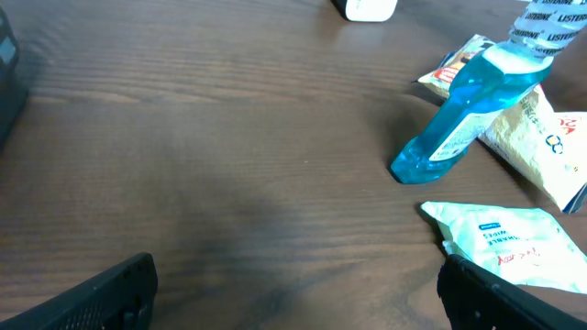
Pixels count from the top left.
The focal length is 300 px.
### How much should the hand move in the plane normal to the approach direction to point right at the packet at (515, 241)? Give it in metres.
Right by 0.168 metres, down by 0.079 metres.

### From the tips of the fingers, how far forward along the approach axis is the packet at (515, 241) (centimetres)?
10.6 centimetres.

